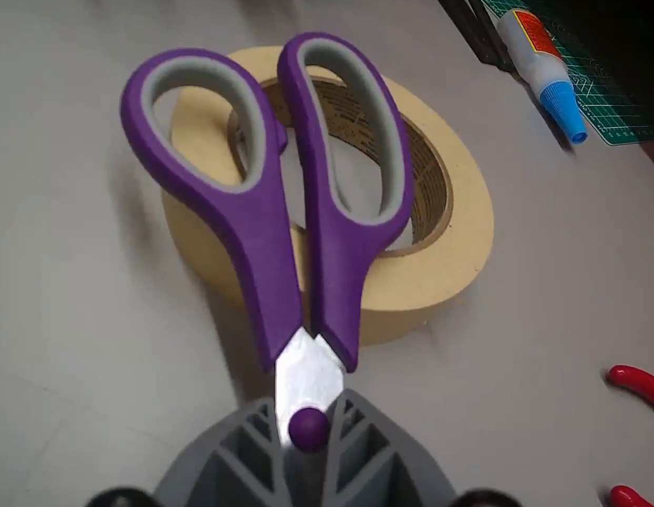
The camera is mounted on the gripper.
1. I need to know: is the scissors at pixel (259, 234) over 50 millimeters from the camera? Format: JSON
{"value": true}
2. What's the distance from my viewpoint to pixel (631, 498) (mm)? Format: JSON
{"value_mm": 154}
3. From this vantage point, how far off is pixel (100, 149) (mm)? Format: JSON
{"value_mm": 166}
